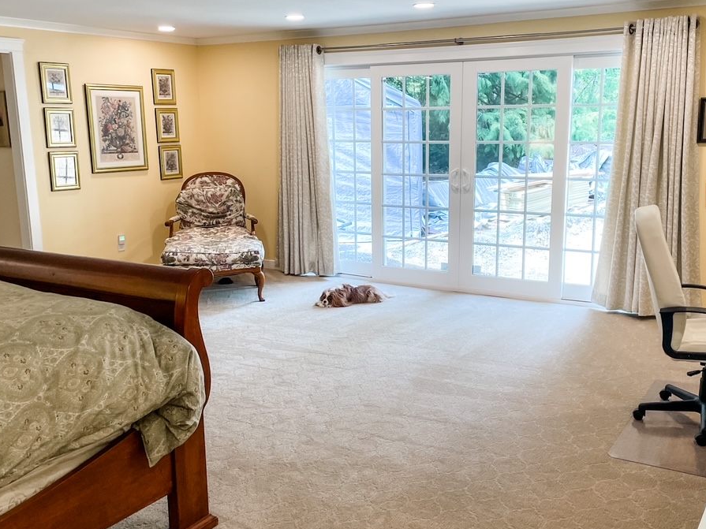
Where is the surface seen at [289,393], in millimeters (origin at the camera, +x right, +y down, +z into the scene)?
(-347, 707, 3912)

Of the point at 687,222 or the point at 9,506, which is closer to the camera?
the point at 9,506

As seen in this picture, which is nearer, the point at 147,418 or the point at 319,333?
the point at 147,418

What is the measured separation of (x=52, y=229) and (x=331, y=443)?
157 inches

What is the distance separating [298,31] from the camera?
6.58 m

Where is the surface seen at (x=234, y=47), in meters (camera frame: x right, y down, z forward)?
(-1.16, -2.14, 7.08)

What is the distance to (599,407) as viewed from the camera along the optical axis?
11.7 ft

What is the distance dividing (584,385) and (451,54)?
10.3 ft

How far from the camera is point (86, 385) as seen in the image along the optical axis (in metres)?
2.08

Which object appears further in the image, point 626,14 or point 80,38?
point 80,38

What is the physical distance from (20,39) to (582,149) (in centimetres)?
454

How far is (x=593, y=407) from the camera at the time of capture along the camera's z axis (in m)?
3.58

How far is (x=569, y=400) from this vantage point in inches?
145

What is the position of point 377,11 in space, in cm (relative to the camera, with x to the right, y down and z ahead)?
(19, -192, 539)

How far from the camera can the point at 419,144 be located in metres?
6.21

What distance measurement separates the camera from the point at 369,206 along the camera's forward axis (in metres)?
6.68

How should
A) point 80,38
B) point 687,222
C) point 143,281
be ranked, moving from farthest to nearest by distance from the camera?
point 80,38, point 687,222, point 143,281

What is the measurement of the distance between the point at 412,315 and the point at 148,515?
303cm

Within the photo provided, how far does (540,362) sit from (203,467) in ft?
7.97

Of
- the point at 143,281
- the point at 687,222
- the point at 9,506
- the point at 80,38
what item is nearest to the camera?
the point at 9,506

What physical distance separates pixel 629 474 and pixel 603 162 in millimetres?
3076

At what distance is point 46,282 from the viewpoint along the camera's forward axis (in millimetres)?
2739

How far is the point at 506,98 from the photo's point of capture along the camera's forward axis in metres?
5.68
